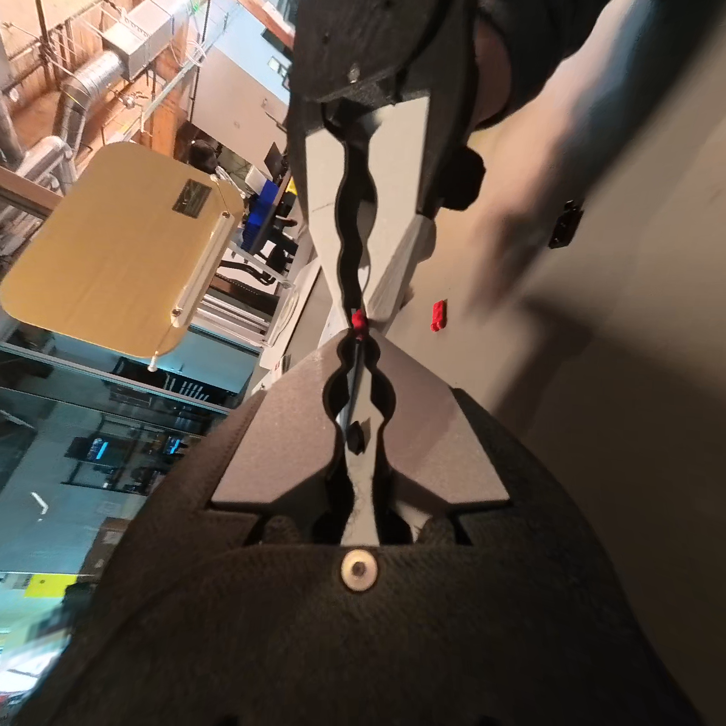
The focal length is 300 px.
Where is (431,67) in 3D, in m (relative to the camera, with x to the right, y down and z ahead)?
(0.025, -0.109, 0.112)

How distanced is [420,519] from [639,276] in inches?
4.83

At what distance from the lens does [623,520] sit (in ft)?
0.304

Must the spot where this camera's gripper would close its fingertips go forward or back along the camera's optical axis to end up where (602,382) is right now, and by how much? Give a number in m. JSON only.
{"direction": "back", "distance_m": 0.041}

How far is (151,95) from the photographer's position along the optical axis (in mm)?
4716

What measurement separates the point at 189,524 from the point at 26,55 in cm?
496.4

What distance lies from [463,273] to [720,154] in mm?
113

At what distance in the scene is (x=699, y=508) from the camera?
3.21 inches

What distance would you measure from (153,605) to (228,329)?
185.60 inches

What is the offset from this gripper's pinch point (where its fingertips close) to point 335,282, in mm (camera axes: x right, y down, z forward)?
(-14, -25, 1)

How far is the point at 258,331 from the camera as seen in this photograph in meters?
4.976

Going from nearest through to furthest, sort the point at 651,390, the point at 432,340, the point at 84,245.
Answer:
the point at 651,390 → the point at 432,340 → the point at 84,245

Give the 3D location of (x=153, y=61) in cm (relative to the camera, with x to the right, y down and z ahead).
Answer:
(-324.1, -465.6, 470.8)

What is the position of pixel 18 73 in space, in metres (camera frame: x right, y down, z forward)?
(-3.114, -2.619, 2.752)

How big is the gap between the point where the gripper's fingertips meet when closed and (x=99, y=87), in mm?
5041

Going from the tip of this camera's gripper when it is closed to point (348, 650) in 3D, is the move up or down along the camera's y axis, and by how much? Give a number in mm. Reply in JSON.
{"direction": "down", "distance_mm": 55}

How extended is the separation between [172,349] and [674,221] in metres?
0.536

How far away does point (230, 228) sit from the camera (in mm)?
520

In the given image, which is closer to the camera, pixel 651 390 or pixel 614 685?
pixel 614 685

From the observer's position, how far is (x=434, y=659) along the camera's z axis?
0.041 m

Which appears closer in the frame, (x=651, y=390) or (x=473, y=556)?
(x=473, y=556)

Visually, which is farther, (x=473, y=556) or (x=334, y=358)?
(x=334, y=358)

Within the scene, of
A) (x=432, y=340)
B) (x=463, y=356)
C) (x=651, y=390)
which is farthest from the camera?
(x=432, y=340)

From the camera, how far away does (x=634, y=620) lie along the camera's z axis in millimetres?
48

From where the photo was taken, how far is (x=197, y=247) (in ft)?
1.654

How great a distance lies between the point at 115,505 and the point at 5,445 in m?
1.540

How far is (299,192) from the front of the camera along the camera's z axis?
0.156 m
